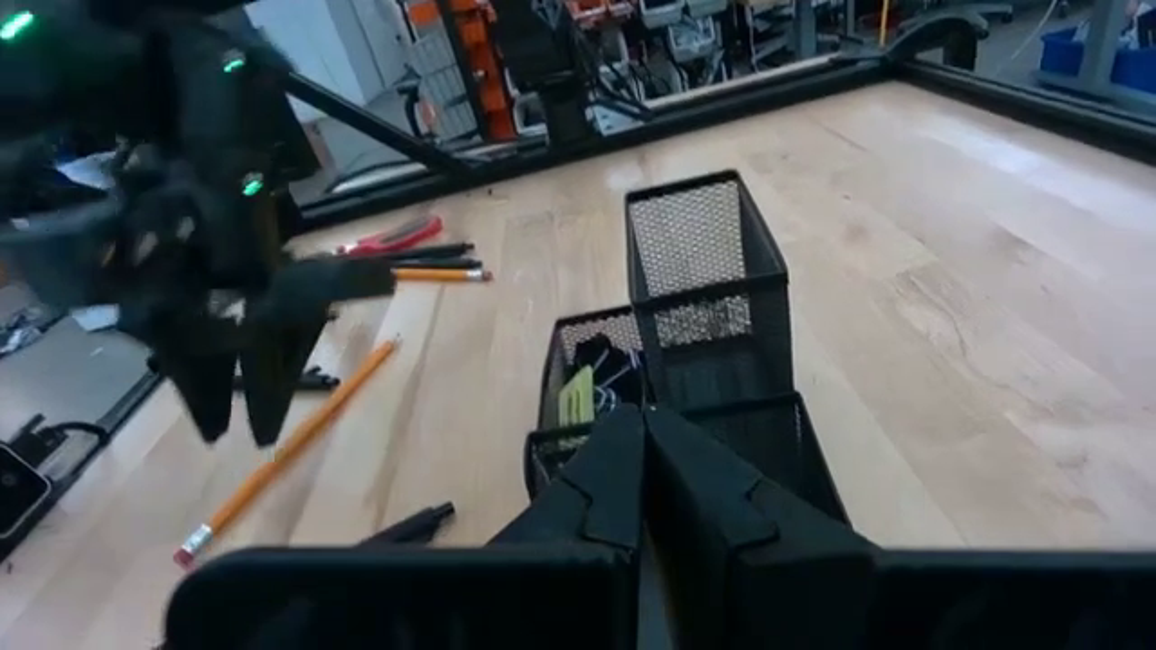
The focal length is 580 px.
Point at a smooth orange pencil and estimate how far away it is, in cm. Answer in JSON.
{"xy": [315, 425], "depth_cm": 35.6}
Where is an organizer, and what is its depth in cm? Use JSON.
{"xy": [708, 268], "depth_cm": 28.2}
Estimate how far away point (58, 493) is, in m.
0.35
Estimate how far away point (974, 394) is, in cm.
25.6
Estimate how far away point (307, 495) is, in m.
0.30
